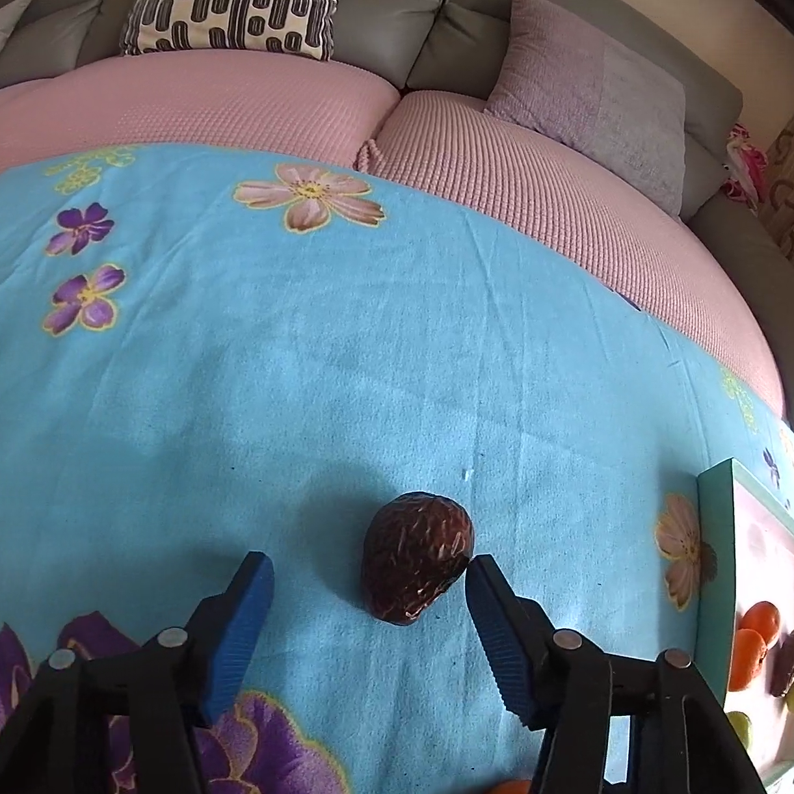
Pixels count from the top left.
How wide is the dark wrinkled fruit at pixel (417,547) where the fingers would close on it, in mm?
42 mm

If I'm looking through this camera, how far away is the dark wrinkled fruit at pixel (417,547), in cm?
11 cm

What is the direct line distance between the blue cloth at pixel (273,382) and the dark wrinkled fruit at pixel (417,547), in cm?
8 cm

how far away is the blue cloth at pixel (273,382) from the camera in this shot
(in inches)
6 in

